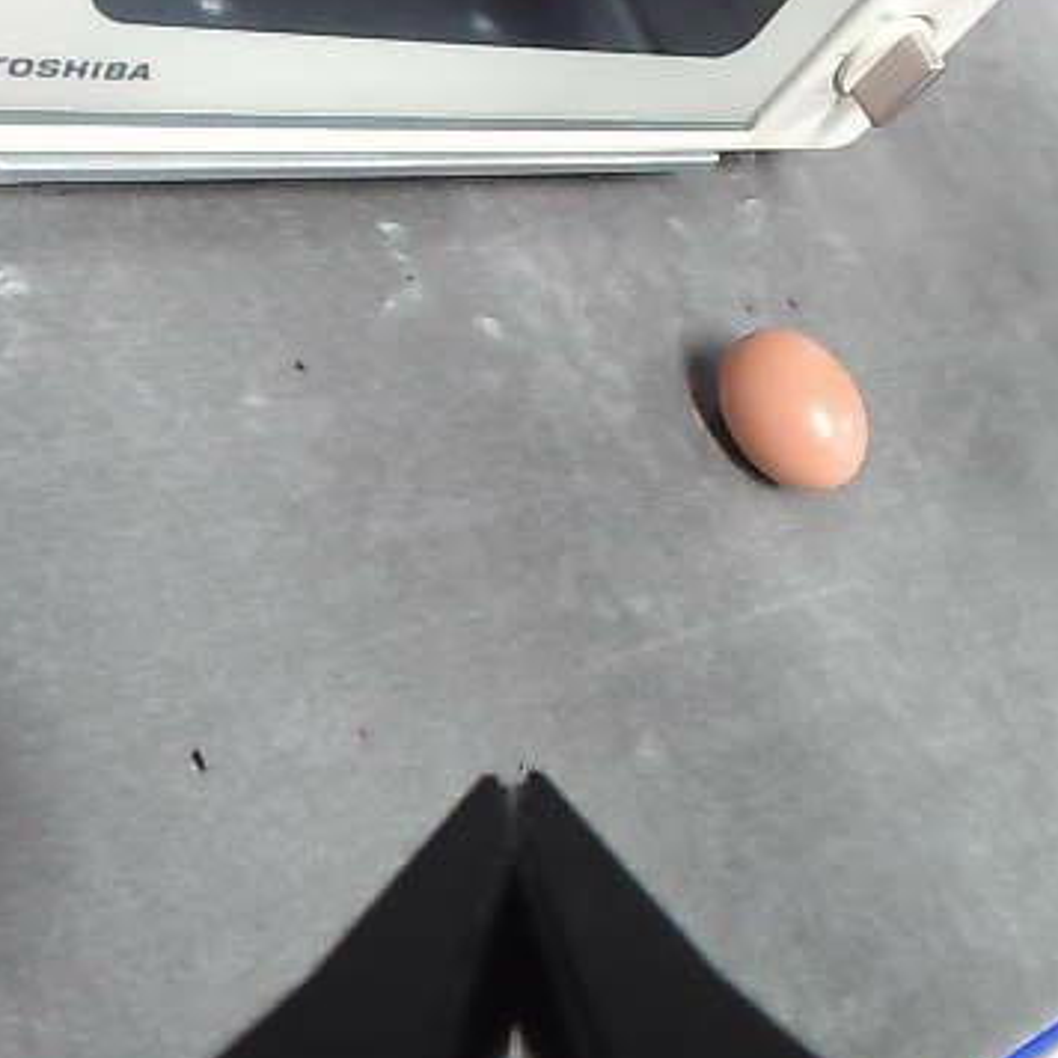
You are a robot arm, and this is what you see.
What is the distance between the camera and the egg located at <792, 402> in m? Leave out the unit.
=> 0.450
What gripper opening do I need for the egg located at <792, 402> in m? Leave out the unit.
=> 0.060
